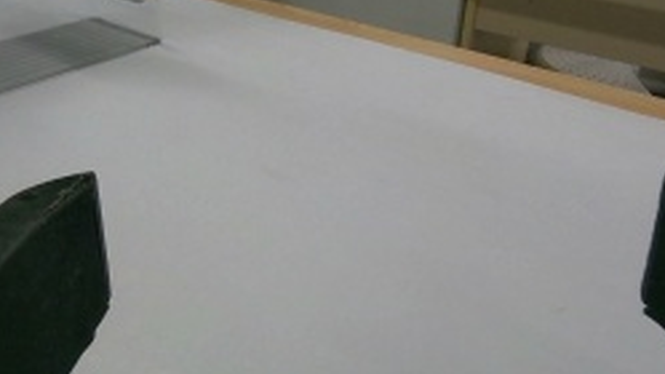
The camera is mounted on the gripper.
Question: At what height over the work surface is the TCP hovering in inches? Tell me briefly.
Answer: The tool tip's height over the work surface is 3.9 inches.

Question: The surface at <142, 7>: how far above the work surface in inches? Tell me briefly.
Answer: Measured up from the work surface, the surface at <142, 7> is at 1.4 inches.

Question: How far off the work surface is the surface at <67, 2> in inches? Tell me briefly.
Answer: Measured up from the work surface, the surface at <67, 2> is at 2.0 inches.

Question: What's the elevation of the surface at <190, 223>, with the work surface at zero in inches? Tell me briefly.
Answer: Measured up from the work surface, the surface at <190, 223> is at 0.0 inches.

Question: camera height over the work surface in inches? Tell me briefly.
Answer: The lens's height over the work surface is 6.2 inches.

